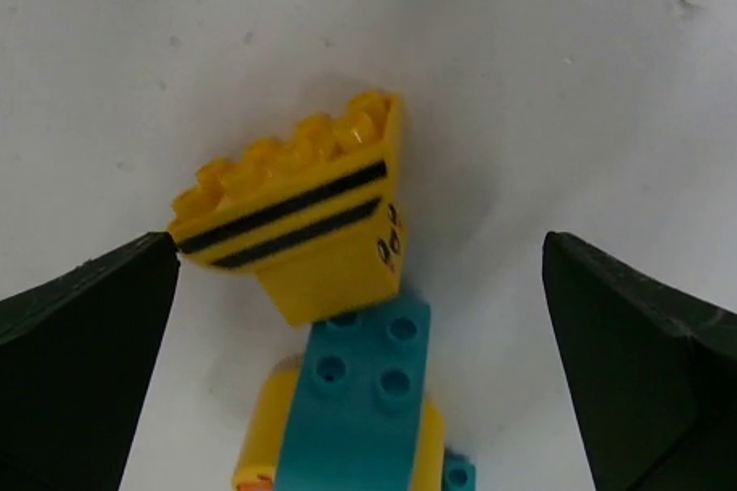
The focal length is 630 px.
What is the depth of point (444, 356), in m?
0.205
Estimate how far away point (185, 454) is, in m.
0.246
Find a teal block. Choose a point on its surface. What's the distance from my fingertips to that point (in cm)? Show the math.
Where the fingertips would meet: at (354, 241), depth ≈ 14.9 cm
Teal block: at (354, 414), depth ≈ 15.1 cm
Ahead = object depth − fingertip depth = 15.1 − 14.9 = 0.2 cm
Right of the fingertips ≈ 0.0 cm
Down from the fingertips ≈ 4.2 cm
Distance = √(ahead² + right² + down²) = √(0.2² + 0.0² + 4.2²) = 4.2 cm
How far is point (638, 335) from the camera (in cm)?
9.4
